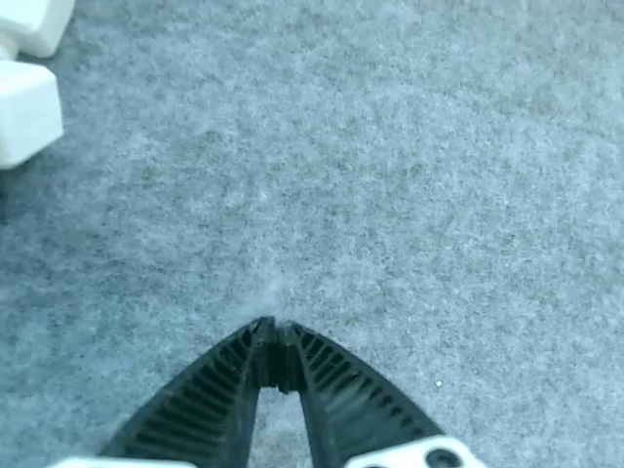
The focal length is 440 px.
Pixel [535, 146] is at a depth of 193 millimetres.
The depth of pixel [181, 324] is 137 millimetres.
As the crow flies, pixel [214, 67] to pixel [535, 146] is 138 millimetres.
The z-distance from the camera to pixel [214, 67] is 161 millimetres.
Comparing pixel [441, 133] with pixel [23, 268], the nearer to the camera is pixel [23, 268].
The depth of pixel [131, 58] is 154 millimetres.
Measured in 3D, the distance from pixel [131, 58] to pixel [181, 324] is 94 millimetres.
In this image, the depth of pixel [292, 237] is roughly 158 millimetres.
